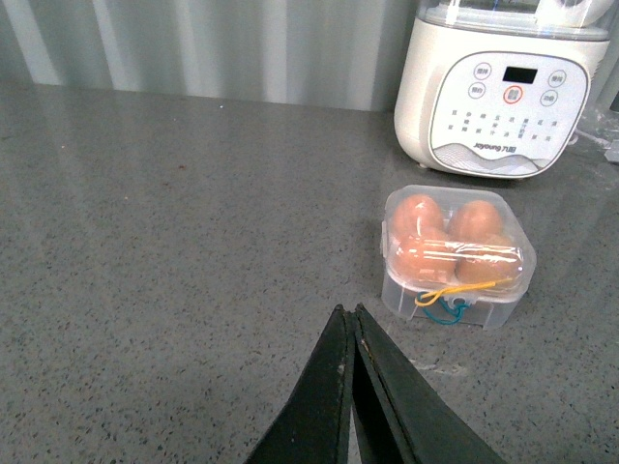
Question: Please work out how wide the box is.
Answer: Roughly 0.102m

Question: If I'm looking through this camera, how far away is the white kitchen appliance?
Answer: Roughly 0.393m

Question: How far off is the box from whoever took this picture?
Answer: Roughly 0.265m

